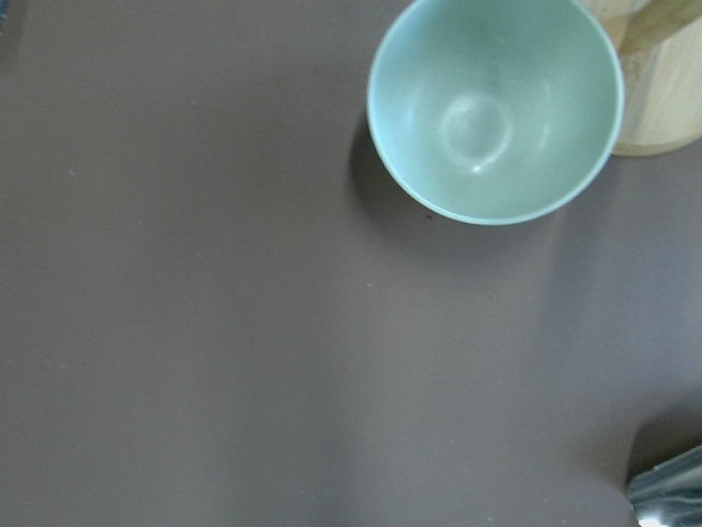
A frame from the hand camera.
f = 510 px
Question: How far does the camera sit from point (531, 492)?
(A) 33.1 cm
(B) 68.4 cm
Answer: A

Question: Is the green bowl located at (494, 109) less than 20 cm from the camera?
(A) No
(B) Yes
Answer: A

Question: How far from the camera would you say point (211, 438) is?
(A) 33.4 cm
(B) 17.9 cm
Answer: A

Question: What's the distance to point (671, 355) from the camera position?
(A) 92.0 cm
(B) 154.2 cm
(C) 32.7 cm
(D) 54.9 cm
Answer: C

